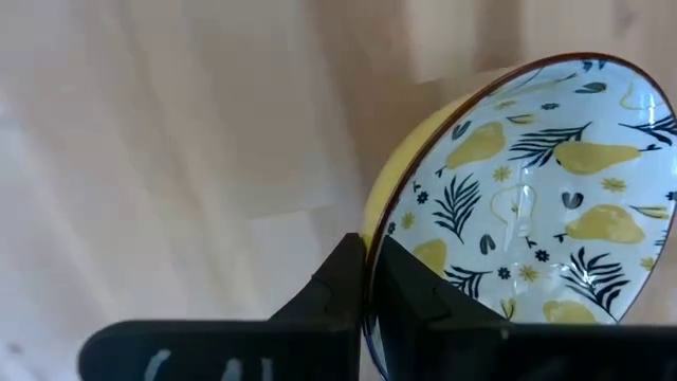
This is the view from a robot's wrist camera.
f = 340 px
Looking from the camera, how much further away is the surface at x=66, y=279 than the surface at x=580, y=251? by 4.5 cm
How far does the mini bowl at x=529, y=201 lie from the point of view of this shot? Around 14.5 cm.
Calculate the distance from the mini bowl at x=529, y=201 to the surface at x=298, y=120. Somewhere around 10.5 cm.
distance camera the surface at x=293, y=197 16.6 cm or so.
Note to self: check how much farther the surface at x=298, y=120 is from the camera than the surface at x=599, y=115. 3.0 cm behind.
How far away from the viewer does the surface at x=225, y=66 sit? Roughly 14.4 cm from the viewpoint.
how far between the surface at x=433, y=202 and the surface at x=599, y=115 My estimate is 6.6 cm.
